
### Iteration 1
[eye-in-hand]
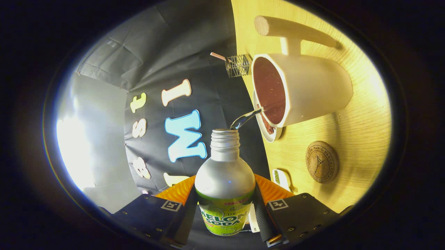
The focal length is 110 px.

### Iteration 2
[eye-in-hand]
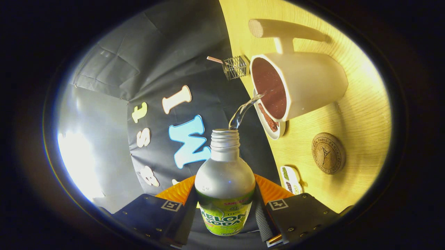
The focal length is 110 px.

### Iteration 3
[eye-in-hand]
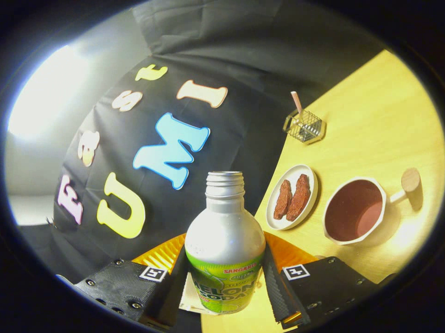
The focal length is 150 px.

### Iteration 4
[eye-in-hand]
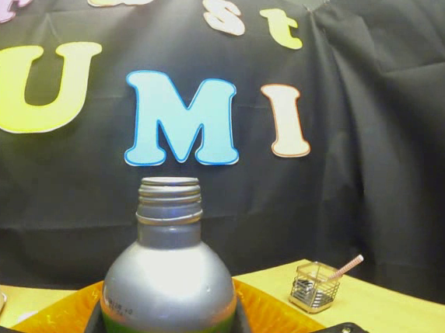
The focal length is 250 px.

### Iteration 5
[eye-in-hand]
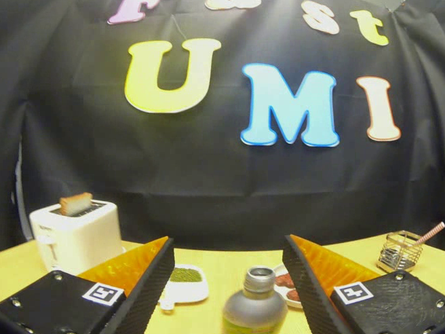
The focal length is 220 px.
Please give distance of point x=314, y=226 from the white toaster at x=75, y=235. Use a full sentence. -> distance from point x=314, y=226 to the white toaster at x=75, y=235 is roughly 0.611m
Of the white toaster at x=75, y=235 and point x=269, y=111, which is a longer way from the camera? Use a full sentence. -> Of the white toaster at x=75, y=235 and point x=269, y=111, the more remote from the camera is point x=269, y=111.
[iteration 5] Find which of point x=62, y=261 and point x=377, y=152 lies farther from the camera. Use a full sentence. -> Given point x=62, y=261 and point x=377, y=152, the farther one from the lens is point x=377, y=152.
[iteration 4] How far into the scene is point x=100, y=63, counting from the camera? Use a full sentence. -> In camera coordinates, point x=100, y=63 has a depth of 0.549m.
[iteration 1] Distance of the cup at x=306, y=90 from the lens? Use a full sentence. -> The cup at x=306, y=90 sits 0.054m from the camera.
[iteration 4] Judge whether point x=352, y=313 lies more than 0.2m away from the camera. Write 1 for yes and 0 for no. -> 1
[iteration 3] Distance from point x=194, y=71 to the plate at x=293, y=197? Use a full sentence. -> The distance of the plate at x=293, y=197 from point x=194, y=71 is about 0.956m.
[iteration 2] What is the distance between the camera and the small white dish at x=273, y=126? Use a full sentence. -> The small white dish at x=273, y=126 sits 0.318m from the camera.
